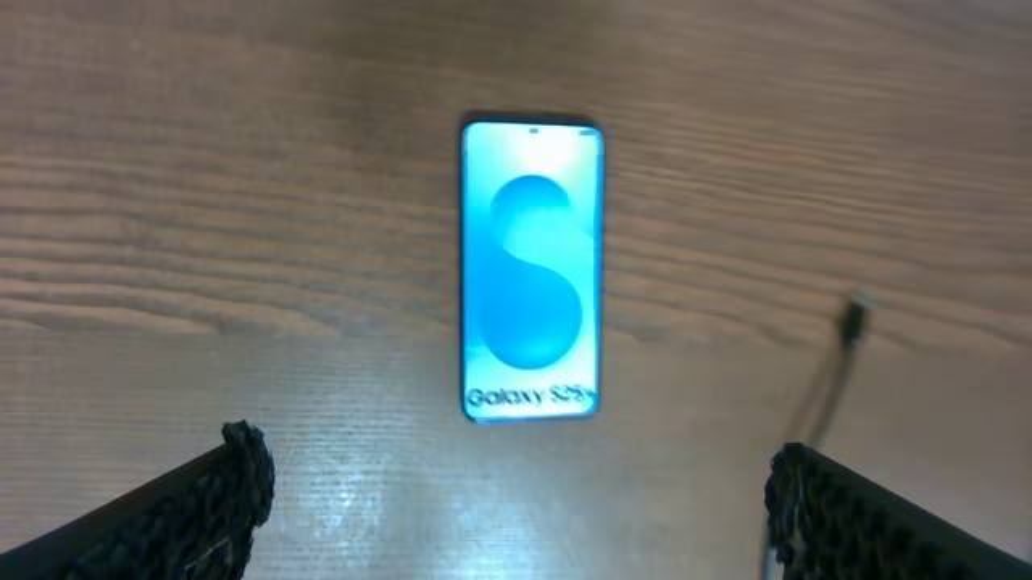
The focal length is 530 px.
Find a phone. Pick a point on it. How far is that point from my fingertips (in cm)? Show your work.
Where the fingertips would meet: pixel (515, 476), depth ≈ 9.5 cm
Phone: pixel (532, 171), depth ≈ 26.9 cm
Ahead = object depth - fingertip depth = 26.9 - 9.5 = 17.4 cm
Right of the fingertips ≈ 0.7 cm
Down from the fingertips ≈ -9.5 cm
Distance = √(ahead² + right² + down²) = √(17.4² + 0.7² + (-9.5)²) = 19.8 cm
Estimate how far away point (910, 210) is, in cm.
32.5
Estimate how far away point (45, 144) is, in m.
0.24
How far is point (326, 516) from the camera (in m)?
0.27
